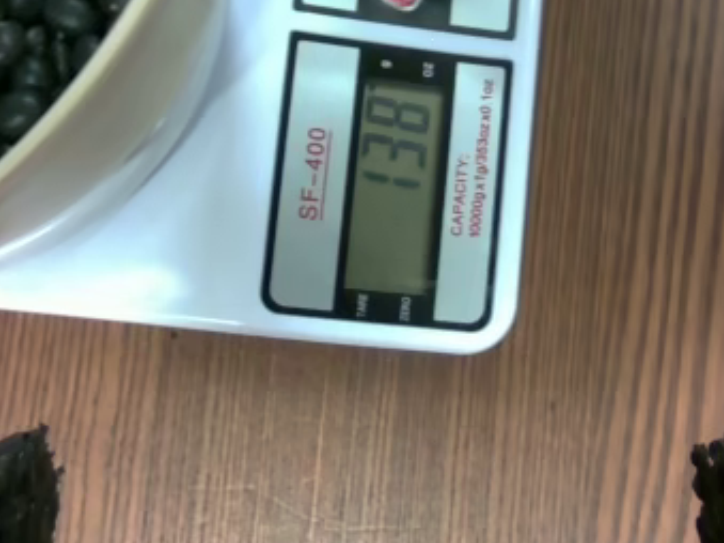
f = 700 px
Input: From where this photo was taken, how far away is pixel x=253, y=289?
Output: 0.166 m
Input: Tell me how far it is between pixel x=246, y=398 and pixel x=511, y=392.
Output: 0.070 m
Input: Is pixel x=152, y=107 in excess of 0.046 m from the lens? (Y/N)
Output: Y
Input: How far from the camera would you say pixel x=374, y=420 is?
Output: 0.185 m
